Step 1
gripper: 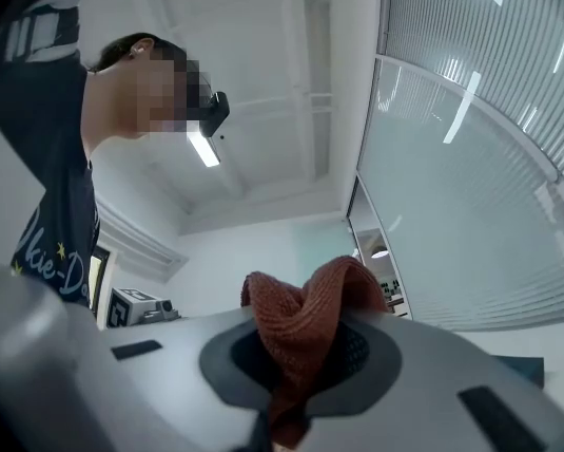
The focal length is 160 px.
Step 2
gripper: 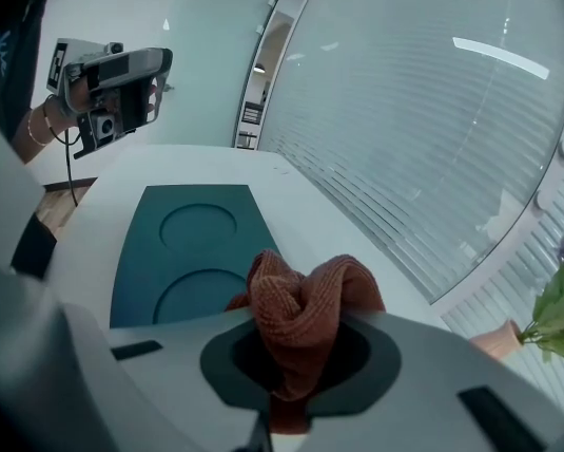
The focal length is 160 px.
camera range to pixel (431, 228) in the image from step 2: 0.2 meters
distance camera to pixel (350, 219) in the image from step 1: 2.4 meters
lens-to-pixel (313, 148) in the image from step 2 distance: 0.5 meters
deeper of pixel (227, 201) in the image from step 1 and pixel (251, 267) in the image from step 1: pixel (227, 201) in the image from step 1
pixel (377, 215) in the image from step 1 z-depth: 1.3 meters
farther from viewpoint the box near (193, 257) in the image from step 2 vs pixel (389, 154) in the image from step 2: pixel (389, 154) in the image from step 2
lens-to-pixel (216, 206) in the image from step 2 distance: 0.2 meters
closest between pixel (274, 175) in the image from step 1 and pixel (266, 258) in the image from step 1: pixel (266, 258) in the image from step 1
